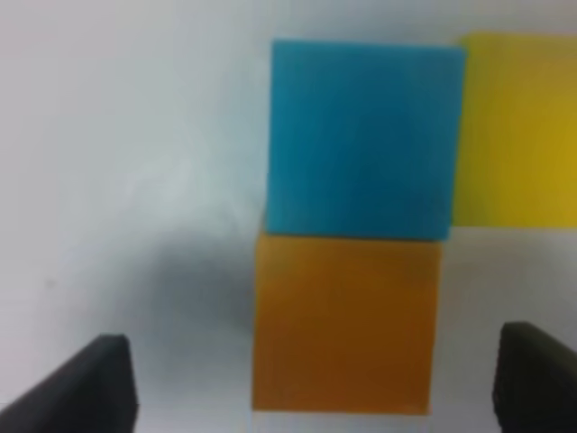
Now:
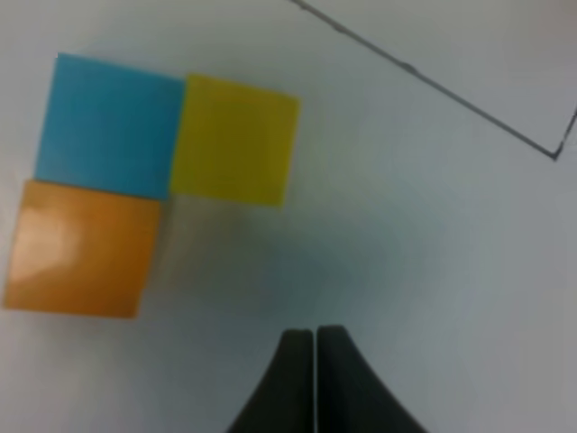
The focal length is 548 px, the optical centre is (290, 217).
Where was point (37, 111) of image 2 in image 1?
[253, 127]
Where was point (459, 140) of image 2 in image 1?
out of view
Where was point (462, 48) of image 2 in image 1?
out of view
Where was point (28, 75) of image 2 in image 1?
[237, 82]
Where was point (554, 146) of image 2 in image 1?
out of view
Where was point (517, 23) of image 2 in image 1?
out of view
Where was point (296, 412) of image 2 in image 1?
on the gripper
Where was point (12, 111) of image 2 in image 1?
[224, 132]
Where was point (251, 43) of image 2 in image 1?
out of view
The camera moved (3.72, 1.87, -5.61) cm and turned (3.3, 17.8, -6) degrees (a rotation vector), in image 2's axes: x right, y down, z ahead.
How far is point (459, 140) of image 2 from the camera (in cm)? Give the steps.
In image 1: out of view, so can't triangulate
Depth ≈ 27.1 cm
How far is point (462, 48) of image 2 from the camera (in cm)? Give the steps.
In image 1: out of view, so can't triangulate
Depth ≈ 26.9 cm
